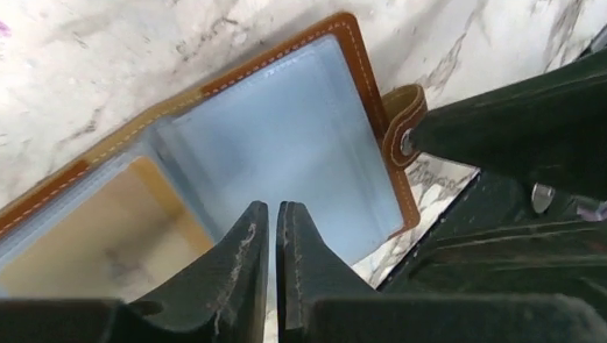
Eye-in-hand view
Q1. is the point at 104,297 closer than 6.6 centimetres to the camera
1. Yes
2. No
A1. 2.

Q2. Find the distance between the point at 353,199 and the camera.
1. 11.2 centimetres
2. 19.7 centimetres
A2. 2.

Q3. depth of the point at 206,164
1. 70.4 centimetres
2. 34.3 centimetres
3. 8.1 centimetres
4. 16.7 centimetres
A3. 4.

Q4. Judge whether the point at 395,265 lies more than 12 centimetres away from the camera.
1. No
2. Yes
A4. 2.

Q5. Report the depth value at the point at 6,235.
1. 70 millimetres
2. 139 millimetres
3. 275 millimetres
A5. 2.

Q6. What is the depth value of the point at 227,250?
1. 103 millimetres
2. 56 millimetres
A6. 1.

